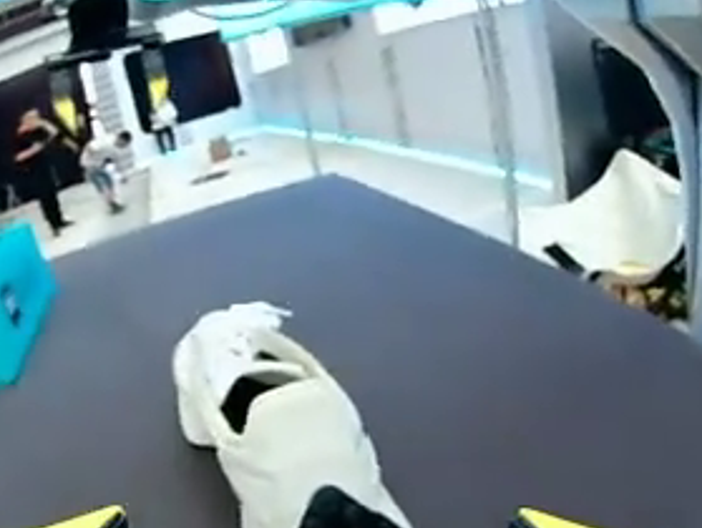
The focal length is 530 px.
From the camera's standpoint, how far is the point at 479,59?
12.626 feet

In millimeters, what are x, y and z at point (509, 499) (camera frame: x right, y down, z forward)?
(99, 141, 292)

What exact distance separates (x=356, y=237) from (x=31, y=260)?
0.535m

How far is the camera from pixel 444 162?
15.418ft

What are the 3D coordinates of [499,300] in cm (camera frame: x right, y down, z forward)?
(15.4, 3.6, 53.6)

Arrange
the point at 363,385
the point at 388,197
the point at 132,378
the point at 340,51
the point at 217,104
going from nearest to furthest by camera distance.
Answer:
the point at 363,385, the point at 132,378, the point at 388,197, the point at 340,51, the point at 217,104

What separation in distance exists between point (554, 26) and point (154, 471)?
6.703 feet

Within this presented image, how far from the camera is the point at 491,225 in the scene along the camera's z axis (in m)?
3.037

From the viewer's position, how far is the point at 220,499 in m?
0.332

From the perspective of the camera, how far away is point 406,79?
15.361 ft

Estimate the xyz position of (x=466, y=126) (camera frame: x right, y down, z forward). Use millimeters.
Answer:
(961, -1146, 4259)

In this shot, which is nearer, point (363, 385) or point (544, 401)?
point (544, 401)

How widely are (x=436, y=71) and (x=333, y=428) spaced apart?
14.755 feet

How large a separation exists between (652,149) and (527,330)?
1844mm

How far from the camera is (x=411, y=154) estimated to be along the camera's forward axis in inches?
201.31

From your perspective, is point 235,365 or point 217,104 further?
point 217,104

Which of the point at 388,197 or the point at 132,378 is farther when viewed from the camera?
the point at 388,197

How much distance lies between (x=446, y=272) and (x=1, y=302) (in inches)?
22.28

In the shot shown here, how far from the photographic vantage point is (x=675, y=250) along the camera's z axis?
1.238 m

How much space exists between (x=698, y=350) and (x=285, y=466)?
368 millimetres

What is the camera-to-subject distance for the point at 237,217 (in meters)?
1.056

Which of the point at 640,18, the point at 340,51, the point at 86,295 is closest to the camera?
the point at 640,18

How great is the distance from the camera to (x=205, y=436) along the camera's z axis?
38.4 centimetres
